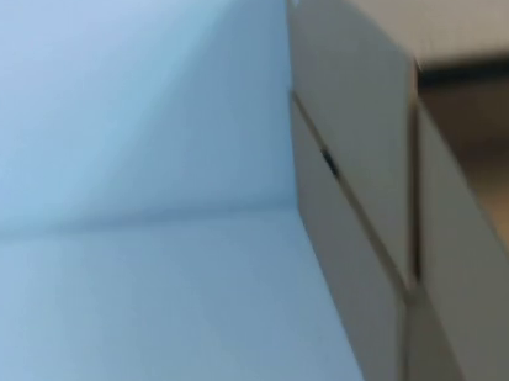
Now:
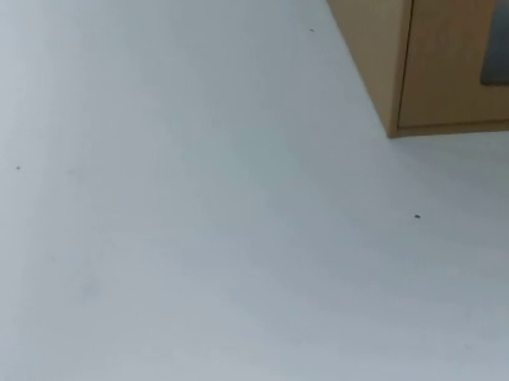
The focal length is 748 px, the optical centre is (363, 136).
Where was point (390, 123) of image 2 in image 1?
out of view
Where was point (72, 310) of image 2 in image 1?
out of view
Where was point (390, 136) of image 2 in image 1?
out of view
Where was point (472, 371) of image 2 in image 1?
out of view
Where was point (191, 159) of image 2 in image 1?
out of view
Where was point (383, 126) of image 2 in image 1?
out of view
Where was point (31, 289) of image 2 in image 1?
out of view
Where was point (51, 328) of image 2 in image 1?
out of view
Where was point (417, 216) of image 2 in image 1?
out of view
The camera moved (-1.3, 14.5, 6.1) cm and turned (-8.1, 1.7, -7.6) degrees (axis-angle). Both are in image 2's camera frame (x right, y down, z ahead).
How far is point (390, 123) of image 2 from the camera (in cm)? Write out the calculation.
Same point in image 1: out of view, so can't triangulate
Estimated depth ≈ 42.6 cm
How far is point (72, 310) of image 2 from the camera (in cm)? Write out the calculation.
Same point in image 1: out of view, so can't triangulate
Estimated depth ≈ 31.1 cm
